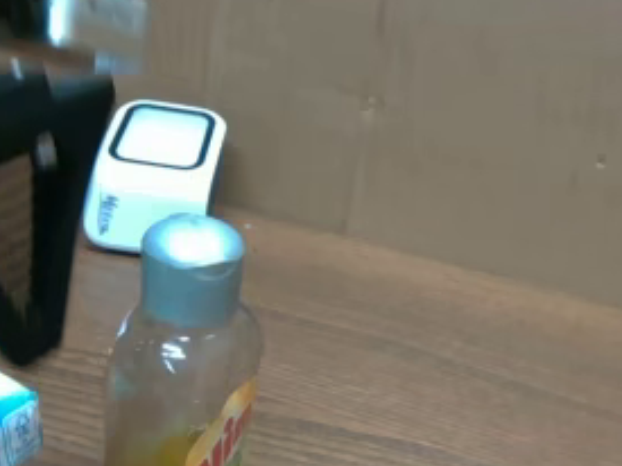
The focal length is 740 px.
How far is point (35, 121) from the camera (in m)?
0.17
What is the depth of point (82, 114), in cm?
18.0
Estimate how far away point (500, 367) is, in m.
0.50
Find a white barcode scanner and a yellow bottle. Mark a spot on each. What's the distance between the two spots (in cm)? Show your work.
White barcode scanner: pixel (159, 152), depth ≈ 56.0 cm
Yellow bottle: pixel (191, 340), depth ≈ 22.3 cm
Offset across the image ≈ 14.8 cm
Depth offset = 56.0 - 22.3 = 33.7 cm
Distance = √(offset across the image² + depth offset²) = √(14.8² + 33.7²) = 36.8 cm
